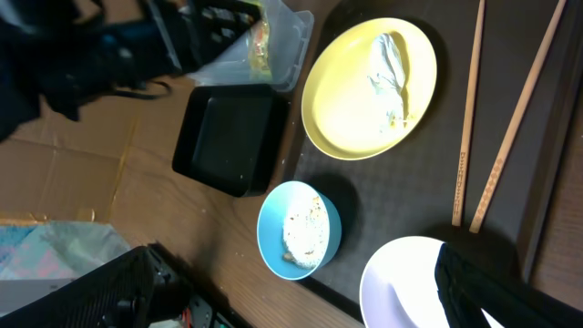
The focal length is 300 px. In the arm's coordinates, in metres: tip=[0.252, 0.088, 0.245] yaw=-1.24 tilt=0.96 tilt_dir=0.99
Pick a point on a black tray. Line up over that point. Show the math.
Black tray: at (389, 190)
Spot straight below the gripper: (467, 255)
Offset right in the image ≈ -0.070 m
Offset up in the image ≈ 0.070 m
Image right, in the arm's axes = (cos(yaw), sin(yaw)) = (cos(-1.24), sin(-1.24)) = (0.325, -0.946)
Image up, in the arm's axes = (-sin(yaw), cos(yaw)) = (0.946, 0.325)
Move = offset right × image right + offset up × image up = -0.070 × (0.325, -0.946) + 0.070 × (0.946, 0.325) = (0.043, 0.089) m
Goal = tip + move = (0.252, 0.088) + (0.043, 0.089) = (0.295, 0.177) m
Distance to move = √(0.043² + 0.089²) = 0.099 m
Lined up before moving (within 0.02 m)? 0.099 ≥ 0.02, so no
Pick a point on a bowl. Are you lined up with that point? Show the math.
Bowl: at (294, 194)
Spot straight below the gripper: (467, 255)
Offset right in the image ≈ -0.192 m
Offset up in the image ≈ 0.075 m
Image right, in the arm's axes = (cos(yaw), sin(yaw)) = (cos(-1.24), sin(-1.24)) = (0.325, -0.946)
Image up, in the arm's axes = (-sin(yaw), cos(yaw)) = (0.946, 0.325)
Move = offset right × image right + offset up × image up = -0.192 × (0.325, -0.946) + 0.075 × (0.946, 0.325) = (0.009, 0.206) m
Goal = tip + move = (0.252, 0.088) + (0.009, 0.206) = (0.261, 0.294) m
Distance to move = √(0.009² + 0.206²) = 0.206 m
Lined up (within 0.02 m)? 0.206 ≥ 0.02, so no
